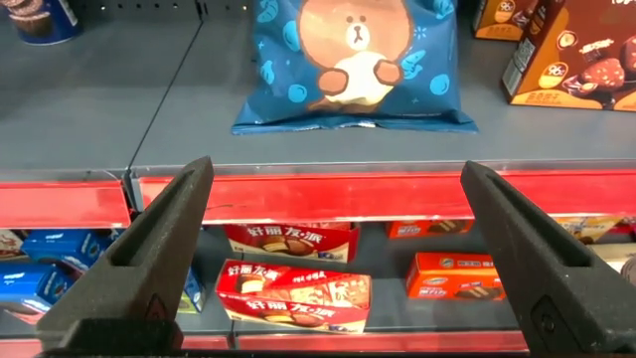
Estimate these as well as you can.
The estimated distance from the surface at (111, 220) to the surface at (536, 135) is 13.6 inches.
The Euclidean distance from the surface at (413, 329) to the surface at (421, 129) measures 16.0 inches.
In camera coordinates, the surface at (111, 220) has a depth of 9.9 inches.
The surface at (413, 329) sits 21.1 inches from the camera.
The distance from the surface at (225, 48) to the surface at (346, 198) is 9.1 inches.
Measured from the camera, the surface at (536, 135) is 10.2 inches away.
The estimated depth of the surface at (421, 129) from the camera is 10.4 inches.
Seen from the camera, of the surface at (346, 198) and the surface at (225, 48) the further one is the surface at (225, 48).
